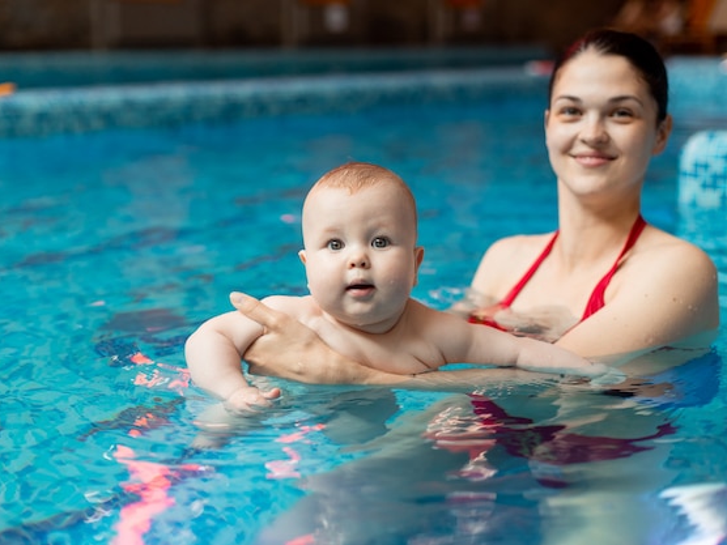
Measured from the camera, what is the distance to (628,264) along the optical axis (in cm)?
310

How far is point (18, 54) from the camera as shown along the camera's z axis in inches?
645

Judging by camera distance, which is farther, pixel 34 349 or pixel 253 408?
pixel 34 349

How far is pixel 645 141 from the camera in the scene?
298 cm

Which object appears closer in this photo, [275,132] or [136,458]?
[136,458]

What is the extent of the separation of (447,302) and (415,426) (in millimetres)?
1584

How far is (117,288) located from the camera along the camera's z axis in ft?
14.0

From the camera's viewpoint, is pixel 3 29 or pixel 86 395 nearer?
pixel 86 395

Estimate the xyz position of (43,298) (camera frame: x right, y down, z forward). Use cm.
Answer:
(-121, 10, 407)

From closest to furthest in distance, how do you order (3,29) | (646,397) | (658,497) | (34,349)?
(658,497), (646,397), (34,349), (3,29)

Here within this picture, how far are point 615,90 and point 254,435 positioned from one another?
1.39 metres

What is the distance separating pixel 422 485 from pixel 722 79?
12.1m

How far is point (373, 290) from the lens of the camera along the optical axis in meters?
2.38

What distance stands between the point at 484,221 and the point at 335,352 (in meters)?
3.40

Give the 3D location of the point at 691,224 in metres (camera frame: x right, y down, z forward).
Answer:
(1.70, -0.25, 5.58)

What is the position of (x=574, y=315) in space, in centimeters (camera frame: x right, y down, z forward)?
(63, 13, 321)

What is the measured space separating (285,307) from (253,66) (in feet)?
45.9

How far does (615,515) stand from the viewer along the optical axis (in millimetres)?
2090

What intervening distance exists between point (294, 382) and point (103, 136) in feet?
23.5

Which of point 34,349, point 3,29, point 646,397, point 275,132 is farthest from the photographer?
point 3,29

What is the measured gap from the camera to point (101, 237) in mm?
5312

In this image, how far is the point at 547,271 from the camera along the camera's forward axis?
341 centimetres

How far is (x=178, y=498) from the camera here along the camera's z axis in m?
2.20
